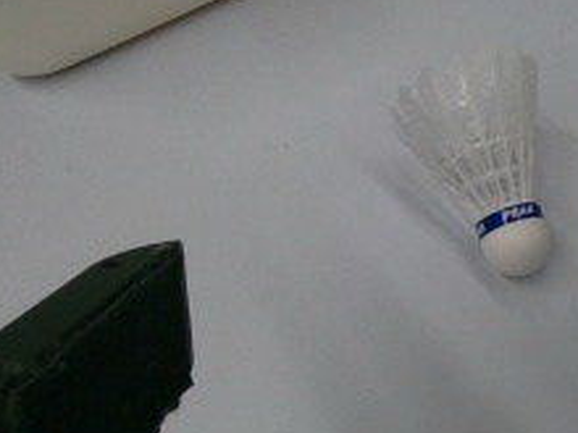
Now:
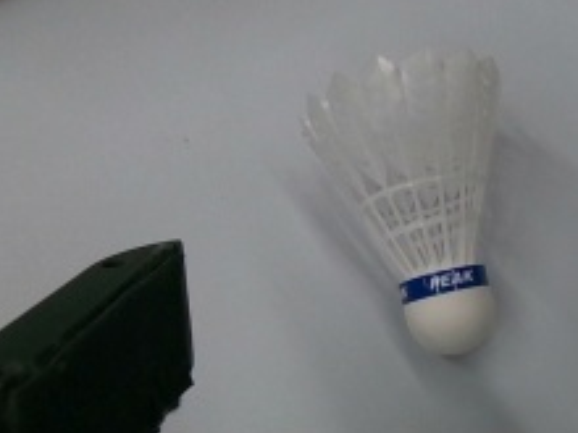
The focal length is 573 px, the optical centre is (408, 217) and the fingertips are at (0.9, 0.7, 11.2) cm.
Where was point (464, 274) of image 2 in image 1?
[526, 208]
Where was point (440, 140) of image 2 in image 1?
[502, 110]
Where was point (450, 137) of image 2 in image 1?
[510, 108]
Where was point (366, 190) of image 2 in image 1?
[449, 154]
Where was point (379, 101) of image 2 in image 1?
[457, 84]
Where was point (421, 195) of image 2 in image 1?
[492, 151]
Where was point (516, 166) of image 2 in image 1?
[553, 148]
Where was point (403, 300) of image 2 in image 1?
[480, 235]
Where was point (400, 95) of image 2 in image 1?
[472, 79]
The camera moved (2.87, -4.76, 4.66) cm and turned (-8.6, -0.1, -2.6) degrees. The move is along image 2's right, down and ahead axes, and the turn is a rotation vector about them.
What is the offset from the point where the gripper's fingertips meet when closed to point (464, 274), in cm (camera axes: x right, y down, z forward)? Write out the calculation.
In image 1: (526, 208)
Lens distortion: small
Corrected for the turn = (526, 208) rotated by (8.6, 0.1, 2.6) degrees = (531, 127)
Disparity in y = 127 - 274 = -147 px
Pixels from centre = 127 - 217 = -90 px
Depth = (focal length * move down - pixels from centre * move ahead) / disparity = (573 * (-4.76) - (-90) * 4.66) / (-147) = (-2727.48 - (-419.4)) / (-147) = -2308.08 / (-147) = 15.7 cm
Right of the camera = (x - centre x) * depth / focal length = (464 - 408) * 15.7 / 573 = 1.5 cm
Down from the camera = (y - centre y) * depth / focal length = (274 - 217) * 15.7 / 573 = 1.6 cm
Offset = (right, down, depth) - fingertips = (1.5, 1.6, 15.7) - (0.9, 0.7, 11.2) = (0.6, 0.9, 4.5) cm
Between the fingers? no
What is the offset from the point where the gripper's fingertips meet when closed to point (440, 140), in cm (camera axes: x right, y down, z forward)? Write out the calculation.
In image 1: (502, 110)
Lens distortion: small
Corrected for the turn = (502, 110) rotated by (8.6, 0.1, 2.6) degrees = (514, 22)
Disparity in y = 22 - 140 = -118 px
Pixels from centre = 22 - 217 = -195 px
Depth = (focal length * move down - pixels from centre * move ahead) / disparity = (573 * (-4.76) - (-195) * 4.66) / (-118) = (-2727.48 - (-908.7)) / (-118) = -1818.78 / (-118) = 15.4 cm
Right of the camera = (x - centre x) * depth / focal length = (440 - 408) * 15.4 / 573 = 0.9 cm
Down from the camera = (y - centre y) * depth / focal length = (140 - 217) * 15.4 / 573 = -2.1 cm
Offset = (right, down, depth) - fingertips = (0.9, -2.1, 15.4) - (0.9, 0.7, 11.2) = (0.0, -2.8, 4.2) cm
Between the fingers? no
